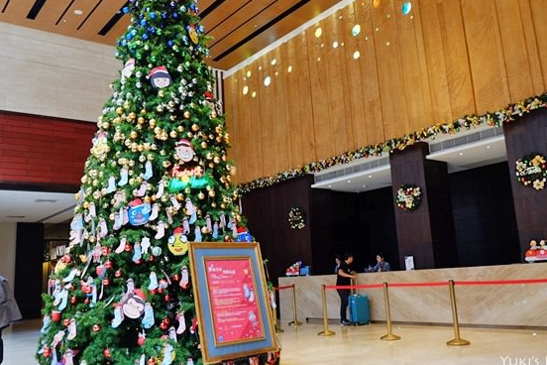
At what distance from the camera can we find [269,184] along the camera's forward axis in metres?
13.6

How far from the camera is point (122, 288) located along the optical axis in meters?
4.22

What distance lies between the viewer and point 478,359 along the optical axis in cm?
545

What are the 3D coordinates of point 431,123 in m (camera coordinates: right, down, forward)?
(3.07, -1.15, 9.63)

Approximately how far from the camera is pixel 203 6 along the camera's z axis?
11.1m

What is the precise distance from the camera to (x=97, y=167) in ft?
15.2

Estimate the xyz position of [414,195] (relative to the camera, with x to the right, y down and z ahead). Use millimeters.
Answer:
(2901, 273, 10236)

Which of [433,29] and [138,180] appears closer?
[138,180]

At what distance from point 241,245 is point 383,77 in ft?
24.2

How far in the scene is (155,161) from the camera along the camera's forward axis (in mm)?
4462

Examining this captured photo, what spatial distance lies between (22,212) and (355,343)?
10910 mm

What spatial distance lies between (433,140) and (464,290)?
3219 mm

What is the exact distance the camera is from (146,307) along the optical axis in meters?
4.04

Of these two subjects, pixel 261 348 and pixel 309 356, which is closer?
pixel 261 348

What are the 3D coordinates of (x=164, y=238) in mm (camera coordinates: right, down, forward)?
(-962, 491, 4361)

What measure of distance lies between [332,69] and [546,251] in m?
6.05

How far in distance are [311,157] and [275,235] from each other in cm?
266

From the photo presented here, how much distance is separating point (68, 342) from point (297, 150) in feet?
29.7

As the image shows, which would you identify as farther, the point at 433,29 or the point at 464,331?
the point at 433,29

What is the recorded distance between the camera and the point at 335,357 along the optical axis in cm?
611

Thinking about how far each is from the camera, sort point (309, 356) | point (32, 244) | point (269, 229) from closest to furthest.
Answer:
1. point (309, 356)
2. point (269, 229)
3. point (32, 244)

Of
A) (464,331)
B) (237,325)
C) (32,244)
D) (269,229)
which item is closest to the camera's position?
(237,325)

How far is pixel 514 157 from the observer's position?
8643 mm
